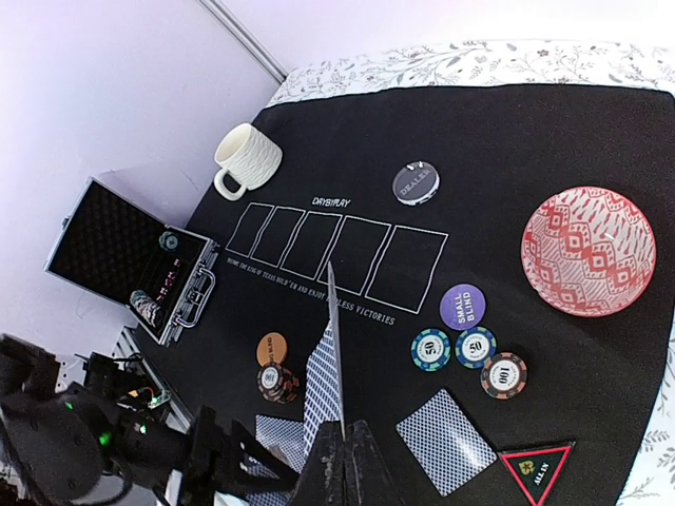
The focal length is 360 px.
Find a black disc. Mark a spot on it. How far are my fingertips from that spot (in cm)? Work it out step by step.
Where the fingertips would meet: pixel (344, 434), depth ≈ 9.3 cm
Black disc: pixel (415, 182), depth ≈ 43.5 cm
Ahead = object depth − fingertip depth = 43.5 − 9.3 = 34.2 cm
Right of the fingertips ≈ 9.3 cm
Down from the fingertips ≈ -13.7 cm
Total distance = √(ahead² + right² + down²) = √(34.2² + 9.3² + (-13.7)²) = 38.0 cm
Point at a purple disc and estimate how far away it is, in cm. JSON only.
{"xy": [463, 306], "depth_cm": 33.4}
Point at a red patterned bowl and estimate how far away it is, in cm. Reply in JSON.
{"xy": [590, 252], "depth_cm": 27.6}
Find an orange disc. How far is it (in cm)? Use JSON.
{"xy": [271, 349], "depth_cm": 44.3}
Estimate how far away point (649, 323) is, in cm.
22.4
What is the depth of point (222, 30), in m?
0.717
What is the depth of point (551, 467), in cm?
21.8
